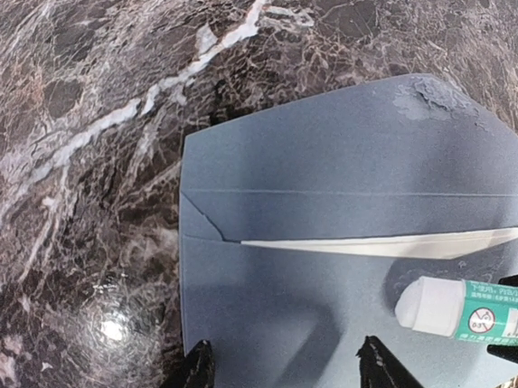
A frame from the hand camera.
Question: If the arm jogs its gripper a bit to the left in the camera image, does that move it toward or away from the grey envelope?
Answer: away from

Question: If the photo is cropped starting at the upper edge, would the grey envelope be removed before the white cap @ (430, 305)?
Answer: yes

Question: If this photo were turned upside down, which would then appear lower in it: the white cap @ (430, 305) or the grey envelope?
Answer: the grey envelope

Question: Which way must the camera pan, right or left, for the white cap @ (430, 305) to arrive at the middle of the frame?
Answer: right

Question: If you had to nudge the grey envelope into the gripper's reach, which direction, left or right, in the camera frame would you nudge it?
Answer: left

